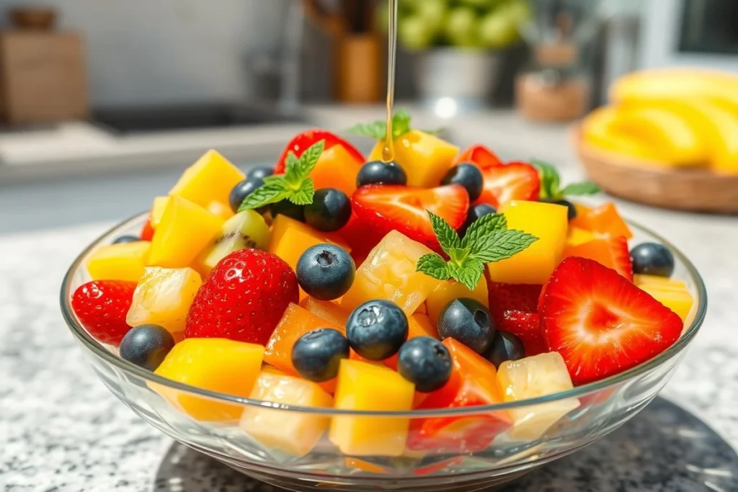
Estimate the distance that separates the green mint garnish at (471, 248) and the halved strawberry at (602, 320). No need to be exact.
~44 millimetres

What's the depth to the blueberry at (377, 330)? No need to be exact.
~300 millimetres

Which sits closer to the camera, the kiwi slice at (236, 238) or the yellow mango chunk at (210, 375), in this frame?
The yellow mango chunk

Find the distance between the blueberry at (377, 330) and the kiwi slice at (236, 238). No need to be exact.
~73 millimetres

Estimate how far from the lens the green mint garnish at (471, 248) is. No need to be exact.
~335 millimetres

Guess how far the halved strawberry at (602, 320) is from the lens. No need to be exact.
~320 millimetres

